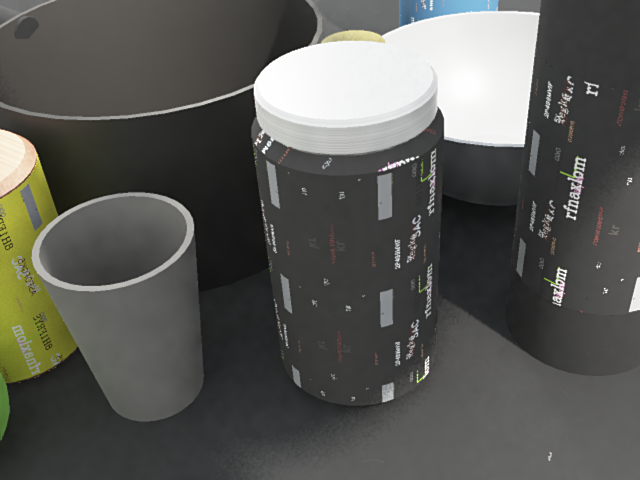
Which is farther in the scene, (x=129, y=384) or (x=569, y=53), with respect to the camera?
(x=129, y=384)

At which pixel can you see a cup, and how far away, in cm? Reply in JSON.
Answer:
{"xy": [136, 315], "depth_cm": 31.2}

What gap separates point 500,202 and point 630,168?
0.505 ft

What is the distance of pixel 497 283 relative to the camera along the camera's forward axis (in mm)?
424

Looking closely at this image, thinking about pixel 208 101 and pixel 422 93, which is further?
pixel 208 101

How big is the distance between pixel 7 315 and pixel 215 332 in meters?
0.104

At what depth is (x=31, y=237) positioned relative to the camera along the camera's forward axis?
1.150 ft

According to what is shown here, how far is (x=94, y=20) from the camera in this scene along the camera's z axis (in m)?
0.516

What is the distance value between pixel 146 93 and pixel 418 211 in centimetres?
32.2

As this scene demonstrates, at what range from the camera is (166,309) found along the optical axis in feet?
1.050

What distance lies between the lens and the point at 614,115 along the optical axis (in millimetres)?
285

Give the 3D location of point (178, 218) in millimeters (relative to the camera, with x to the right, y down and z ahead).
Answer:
(-63, -10, 342)

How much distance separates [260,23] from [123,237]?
0.219 m

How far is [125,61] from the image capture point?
540 millimetres

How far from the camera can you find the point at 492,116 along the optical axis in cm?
55.0

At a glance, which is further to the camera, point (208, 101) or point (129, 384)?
point (208, 101)

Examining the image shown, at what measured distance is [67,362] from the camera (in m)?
0.397

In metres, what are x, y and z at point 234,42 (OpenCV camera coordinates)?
(-0.060, -0.138, 0.535)

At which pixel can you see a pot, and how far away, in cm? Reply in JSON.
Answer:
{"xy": [146, 77], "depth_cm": 55.2}
